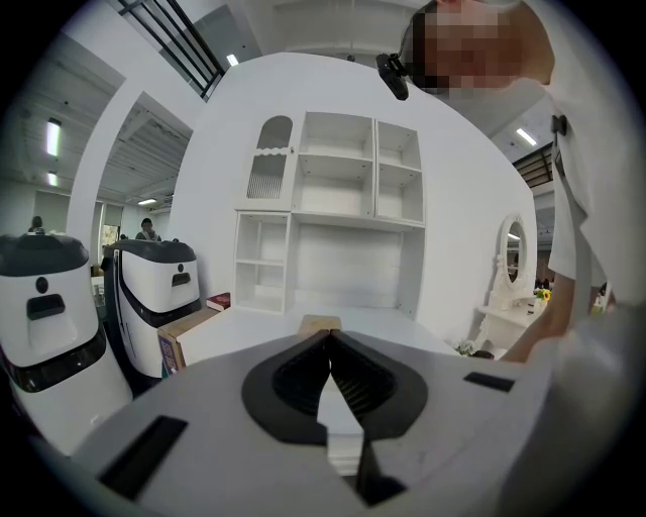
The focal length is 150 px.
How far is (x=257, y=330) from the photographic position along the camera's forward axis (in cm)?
53.2

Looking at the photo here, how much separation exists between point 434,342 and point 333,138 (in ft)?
4.324

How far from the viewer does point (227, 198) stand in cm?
103.7

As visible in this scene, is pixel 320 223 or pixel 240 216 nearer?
pixel 240 216

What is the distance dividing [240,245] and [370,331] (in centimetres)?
76.4

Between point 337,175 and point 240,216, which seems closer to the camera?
point 240,216

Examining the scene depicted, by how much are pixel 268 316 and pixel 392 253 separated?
0.837 metres

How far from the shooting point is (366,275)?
985 mm

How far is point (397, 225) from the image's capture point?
77.0 cm

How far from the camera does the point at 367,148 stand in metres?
0.798

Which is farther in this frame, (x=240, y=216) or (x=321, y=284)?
(x=321, y=284)

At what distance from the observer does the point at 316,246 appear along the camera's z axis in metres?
0.993

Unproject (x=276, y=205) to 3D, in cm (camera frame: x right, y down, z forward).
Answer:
(-24.2, -25.2, 69.2)

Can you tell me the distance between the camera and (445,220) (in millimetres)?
921

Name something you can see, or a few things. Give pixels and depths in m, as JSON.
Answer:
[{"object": "book", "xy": [219, 302], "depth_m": 0.812}, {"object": "white desk", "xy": [251, 325], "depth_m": 0.564}]

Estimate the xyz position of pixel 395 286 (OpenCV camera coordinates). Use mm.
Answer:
(470, 196, 980)

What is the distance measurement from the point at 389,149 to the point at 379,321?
1.154 meters

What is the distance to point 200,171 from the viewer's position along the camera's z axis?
1064 millimetres
